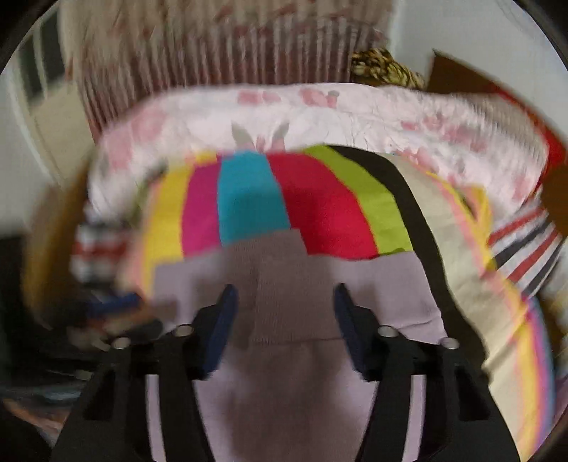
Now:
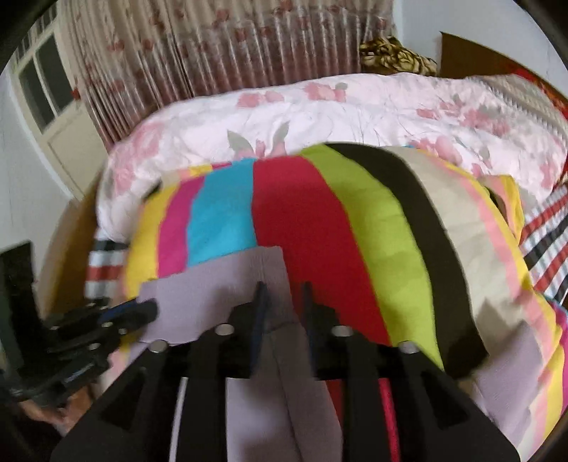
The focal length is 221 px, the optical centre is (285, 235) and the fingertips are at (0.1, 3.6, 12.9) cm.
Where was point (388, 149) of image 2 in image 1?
[379, 154]
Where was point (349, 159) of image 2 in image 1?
[351, 160]
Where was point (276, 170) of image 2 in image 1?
[288, 165]
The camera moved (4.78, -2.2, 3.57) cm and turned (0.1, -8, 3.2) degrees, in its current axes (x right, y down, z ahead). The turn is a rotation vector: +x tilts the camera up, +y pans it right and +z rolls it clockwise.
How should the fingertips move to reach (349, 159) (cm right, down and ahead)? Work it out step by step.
Same point in image 1: (351, 160)
Lens distortion: small
With the camera's turn undone = (351, 160) rotated by (-0.1, 8, -3.2) degrees = (382, 152)
Disparity in x = 382 − 349 = 33 px
Pixels from centre = 382 − 285 = 97 px
Depth = (focal length × move right − pixels from centre × move ahead) ÷ disparity = (221 × 4.78 − 97 × 3.57) ÷ 33 = (1056.38 − 346.29) ÷ 33 = 710.09 ÷ 33 = 21.5 cm
Right of the camera ≈ 6.8 cm
Down from the camera ≈ -8.1 cm
Offset = (right, down, depth) − fingertips = (6.8, -8.1, 21.5) − (0.1, 3.6, 12.9) = (6.7, -11.7, 8.6) cm
Between the fingers? no
